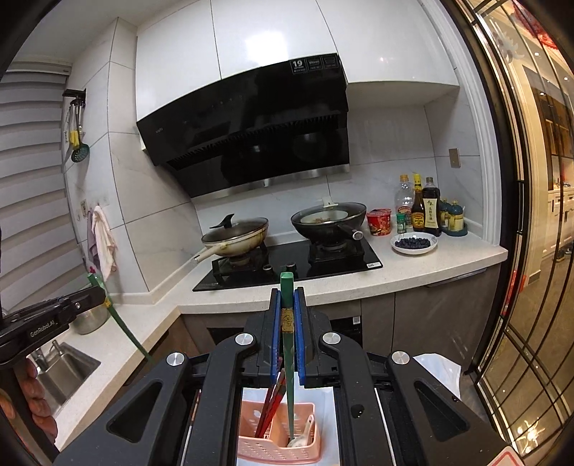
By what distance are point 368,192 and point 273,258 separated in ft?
2.002

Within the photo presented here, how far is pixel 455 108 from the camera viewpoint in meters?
0.644

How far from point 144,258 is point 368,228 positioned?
108.6 cm

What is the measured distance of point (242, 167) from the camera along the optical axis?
104.2cm

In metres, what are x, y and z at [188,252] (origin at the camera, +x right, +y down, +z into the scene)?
(-0.543, 0.061, 1.129)

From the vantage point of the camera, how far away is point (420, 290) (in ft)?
2.090

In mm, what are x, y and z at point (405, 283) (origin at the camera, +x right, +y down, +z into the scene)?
(370, 135, 626)

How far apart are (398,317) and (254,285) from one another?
0.538 metres

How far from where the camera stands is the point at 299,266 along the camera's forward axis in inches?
35.03

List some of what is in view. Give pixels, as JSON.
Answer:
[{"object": "basket", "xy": [276, 444]}, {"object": "white spoon", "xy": [300, 441]}]

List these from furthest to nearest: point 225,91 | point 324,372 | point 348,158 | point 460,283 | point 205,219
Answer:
point 205,219
point 348,158
point 225,91
point 460,283
point 324,372

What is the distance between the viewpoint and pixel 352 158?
3.532 feet

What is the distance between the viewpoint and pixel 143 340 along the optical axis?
55.1 centimetres

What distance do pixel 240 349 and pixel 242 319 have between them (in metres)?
0.735

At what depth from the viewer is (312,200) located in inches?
46.02

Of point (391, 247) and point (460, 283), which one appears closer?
point (460, 283)

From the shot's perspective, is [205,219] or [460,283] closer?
[460,283]

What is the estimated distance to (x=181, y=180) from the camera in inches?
42.04
